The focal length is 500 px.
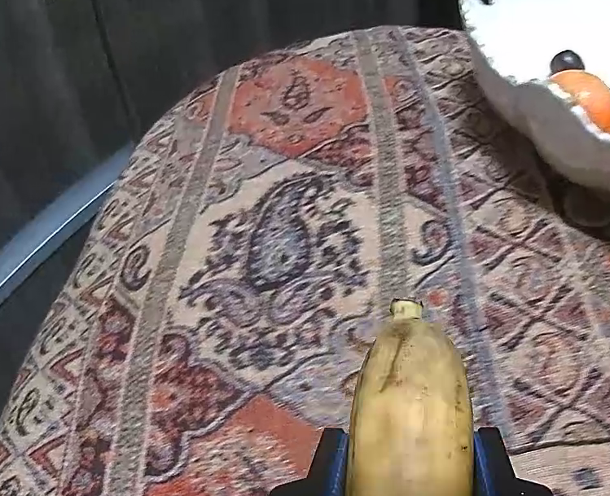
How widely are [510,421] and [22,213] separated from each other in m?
0.382

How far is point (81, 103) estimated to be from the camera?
37.1 cm

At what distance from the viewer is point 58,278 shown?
15.93 inches

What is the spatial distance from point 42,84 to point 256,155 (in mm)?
197

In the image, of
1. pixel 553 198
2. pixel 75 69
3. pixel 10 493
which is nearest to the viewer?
pixel 10 493

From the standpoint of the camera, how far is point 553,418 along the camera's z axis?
0.503 feet

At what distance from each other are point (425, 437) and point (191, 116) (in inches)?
11.56

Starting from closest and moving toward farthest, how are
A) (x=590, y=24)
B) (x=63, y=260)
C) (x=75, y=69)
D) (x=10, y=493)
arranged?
(x=10, y=493), (x=590, y=24), (x=75, y=69), (x=63, y=260)

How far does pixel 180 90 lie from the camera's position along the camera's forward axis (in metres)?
0.448

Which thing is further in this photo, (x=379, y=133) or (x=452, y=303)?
(x=379, y=133)

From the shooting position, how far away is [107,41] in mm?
364

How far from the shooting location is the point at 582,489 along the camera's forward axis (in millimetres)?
133

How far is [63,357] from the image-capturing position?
0.672ft

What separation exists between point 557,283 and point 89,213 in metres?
0.372

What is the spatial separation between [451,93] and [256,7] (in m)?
0.254

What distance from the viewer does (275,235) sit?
0.238m

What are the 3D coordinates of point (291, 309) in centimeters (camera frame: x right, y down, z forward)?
(-0.5, 2.5, 20.4)

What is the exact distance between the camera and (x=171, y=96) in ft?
1.451

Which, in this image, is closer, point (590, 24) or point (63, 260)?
point (590, 24)

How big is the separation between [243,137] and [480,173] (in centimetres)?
14.5

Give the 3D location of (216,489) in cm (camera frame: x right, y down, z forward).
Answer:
(-3.3, 8.0, 15.5)

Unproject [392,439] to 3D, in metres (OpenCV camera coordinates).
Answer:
(0.018, 0.041, 0.100)
